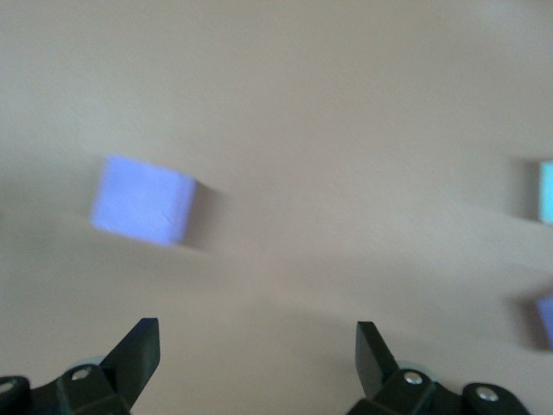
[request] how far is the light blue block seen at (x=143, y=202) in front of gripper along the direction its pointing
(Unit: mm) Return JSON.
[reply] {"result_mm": 102}
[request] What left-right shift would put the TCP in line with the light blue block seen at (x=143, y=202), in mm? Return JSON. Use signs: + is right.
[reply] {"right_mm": -96}
